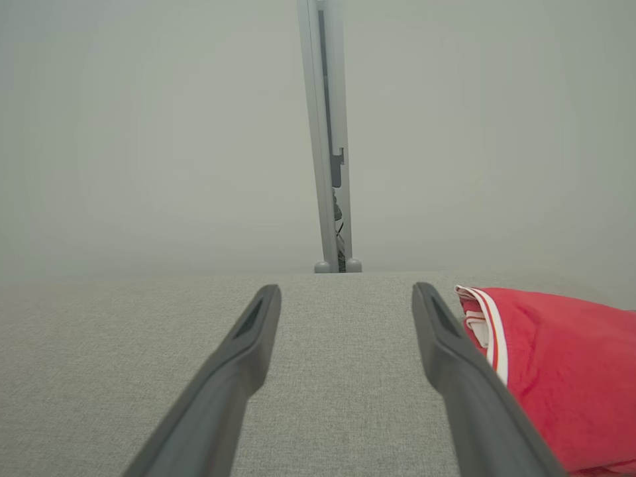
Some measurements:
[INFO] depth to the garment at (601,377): 0.207 m.
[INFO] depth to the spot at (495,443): 0.055 m.
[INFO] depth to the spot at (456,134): 0.654 m.
